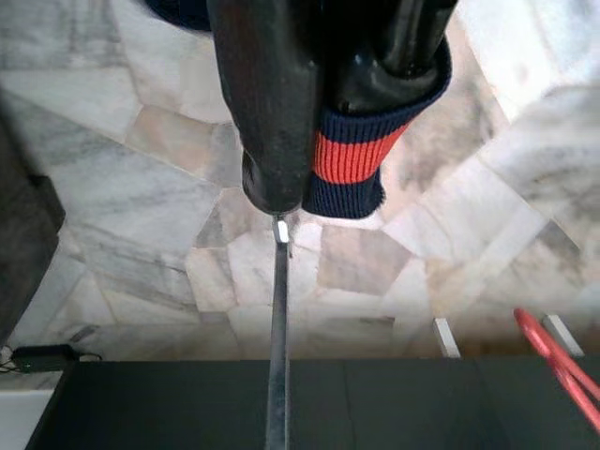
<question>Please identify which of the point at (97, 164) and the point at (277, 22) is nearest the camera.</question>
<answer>point at (277, 22)</answer>
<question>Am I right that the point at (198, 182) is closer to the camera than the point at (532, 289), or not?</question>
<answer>Yes</answer>
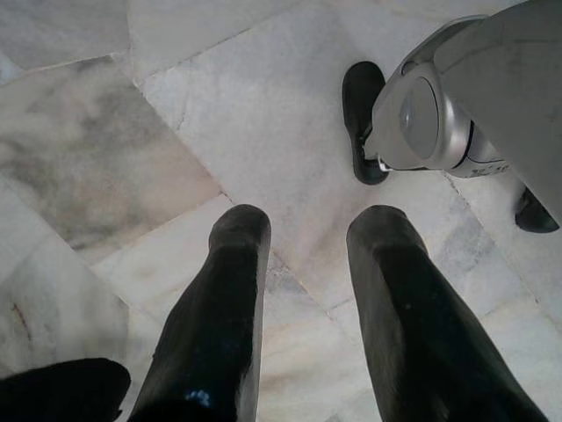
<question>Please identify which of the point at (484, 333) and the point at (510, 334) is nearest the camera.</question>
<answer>point at (484, 333)</answer>
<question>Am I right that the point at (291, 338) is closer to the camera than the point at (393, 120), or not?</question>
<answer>No</answer>
